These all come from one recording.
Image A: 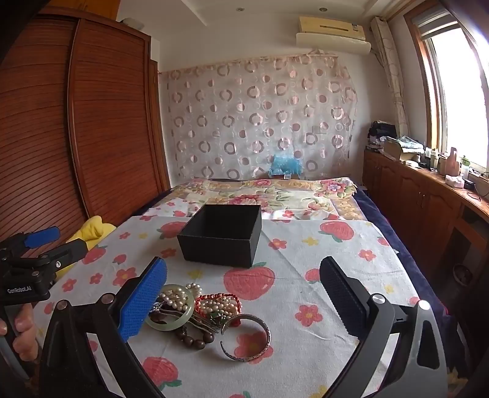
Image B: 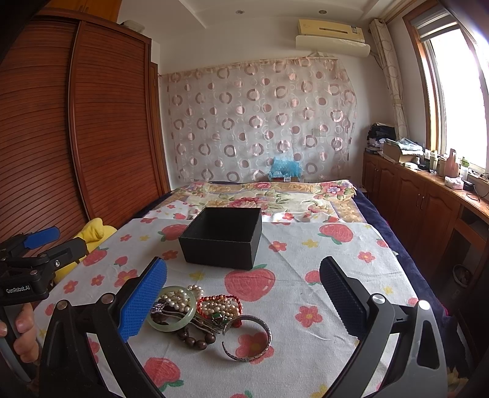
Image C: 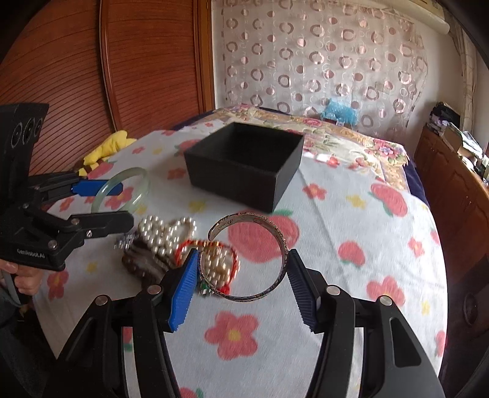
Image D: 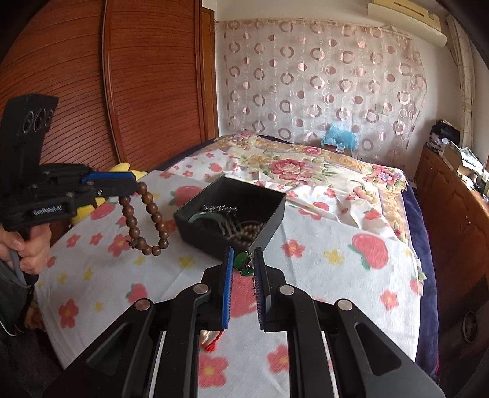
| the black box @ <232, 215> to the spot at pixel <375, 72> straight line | 201 centimeters |
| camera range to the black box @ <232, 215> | 32 centimeters |
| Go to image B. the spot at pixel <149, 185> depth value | 129 centimeters |
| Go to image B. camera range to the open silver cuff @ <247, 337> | 19 centimeters |
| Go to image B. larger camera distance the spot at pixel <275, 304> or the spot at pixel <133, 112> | the spot at pixel <133, 112> |
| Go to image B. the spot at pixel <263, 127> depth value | 200 centimeters |
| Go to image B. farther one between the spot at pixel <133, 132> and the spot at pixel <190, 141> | the spot at pixel <190, 141> |
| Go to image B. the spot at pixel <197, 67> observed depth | 181 centimeters |
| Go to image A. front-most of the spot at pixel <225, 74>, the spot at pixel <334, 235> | the spot at pixel <334, 235> |
